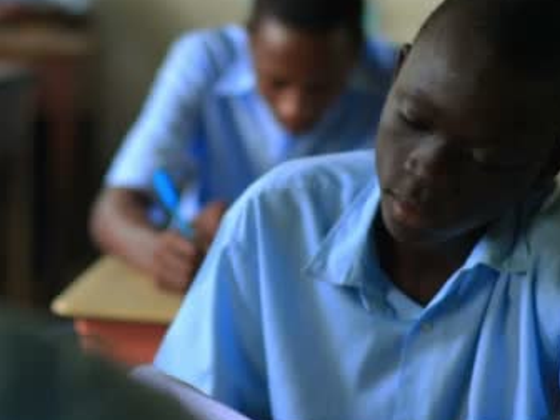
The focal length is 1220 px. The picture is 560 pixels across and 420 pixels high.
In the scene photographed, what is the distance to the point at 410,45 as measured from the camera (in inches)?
47.1

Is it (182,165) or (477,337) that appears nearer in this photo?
(477,337)

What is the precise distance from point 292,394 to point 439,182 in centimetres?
25

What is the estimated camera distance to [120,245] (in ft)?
6.33

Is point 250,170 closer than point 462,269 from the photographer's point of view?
No

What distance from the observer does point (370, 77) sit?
225 centimetres

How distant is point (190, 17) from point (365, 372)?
3.75m

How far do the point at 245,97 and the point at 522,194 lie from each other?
1196 millimetres

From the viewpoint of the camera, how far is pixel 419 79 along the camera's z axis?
1.12m

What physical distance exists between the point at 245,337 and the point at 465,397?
0.73ft

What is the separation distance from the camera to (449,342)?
118cm

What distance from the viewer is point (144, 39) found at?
485cm

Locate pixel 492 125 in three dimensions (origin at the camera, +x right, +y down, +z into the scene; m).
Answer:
(0.19, -0.07, 1.08)

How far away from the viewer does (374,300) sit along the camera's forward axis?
3.93 ft

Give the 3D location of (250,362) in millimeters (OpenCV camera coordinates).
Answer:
(-29, 154, 1227)

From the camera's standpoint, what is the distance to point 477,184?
1101 millimetres

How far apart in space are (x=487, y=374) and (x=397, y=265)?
5.5 inches

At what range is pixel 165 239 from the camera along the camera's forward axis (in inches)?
70.8

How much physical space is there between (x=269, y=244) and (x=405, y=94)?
205mm

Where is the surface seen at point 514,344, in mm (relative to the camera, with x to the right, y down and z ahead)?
(221, 127, 1166)
